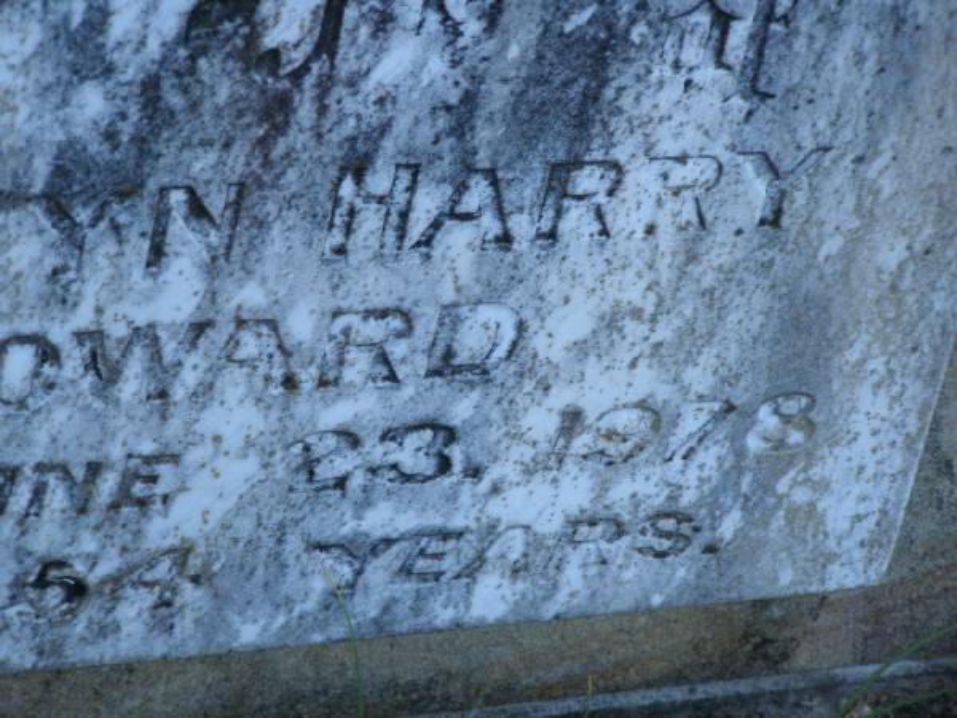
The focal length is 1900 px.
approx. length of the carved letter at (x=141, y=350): 3.3 centimetres.
